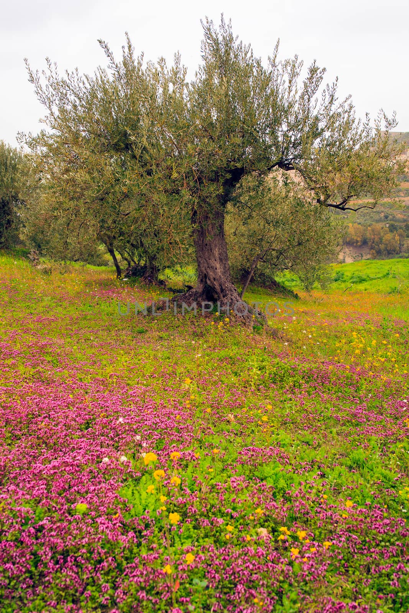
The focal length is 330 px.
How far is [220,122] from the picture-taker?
1166 cm

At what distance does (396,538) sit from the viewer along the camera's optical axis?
12.7 feet

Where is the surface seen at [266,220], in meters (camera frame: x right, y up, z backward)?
(3.07, 4.28, -16.28)

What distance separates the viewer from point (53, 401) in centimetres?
634

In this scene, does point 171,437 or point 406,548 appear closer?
point 406,548

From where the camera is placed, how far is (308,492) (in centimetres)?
459

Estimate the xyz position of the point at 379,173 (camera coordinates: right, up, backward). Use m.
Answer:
(5.92, 4.49, -11.07)

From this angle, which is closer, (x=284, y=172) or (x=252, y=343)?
(x=252, y=343)

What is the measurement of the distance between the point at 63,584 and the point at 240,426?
3789mm

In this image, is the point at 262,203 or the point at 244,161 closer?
the point at 244,161

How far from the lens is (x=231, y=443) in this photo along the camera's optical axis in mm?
5742

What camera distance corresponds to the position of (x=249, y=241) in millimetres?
18141

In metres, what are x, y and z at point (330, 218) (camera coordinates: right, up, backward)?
(5.88, 4.11, -15.29)

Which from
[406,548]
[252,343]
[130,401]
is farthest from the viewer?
[252,343]

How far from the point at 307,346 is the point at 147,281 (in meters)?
15.0

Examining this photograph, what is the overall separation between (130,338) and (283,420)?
678cm

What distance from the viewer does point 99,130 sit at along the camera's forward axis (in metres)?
12.4

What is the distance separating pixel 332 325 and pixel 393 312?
7109 mm

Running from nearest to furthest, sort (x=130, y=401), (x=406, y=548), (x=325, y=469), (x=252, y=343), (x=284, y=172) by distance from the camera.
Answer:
(x=406, y=548) → (x=325, y=469) → (x=130, y=401) → (x=252, y=343) → (x=284, y=172)

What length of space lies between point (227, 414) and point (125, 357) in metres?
4.12

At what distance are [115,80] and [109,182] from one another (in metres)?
4.06

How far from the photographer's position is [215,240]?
1443 centimetres

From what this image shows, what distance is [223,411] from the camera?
22.4 feet
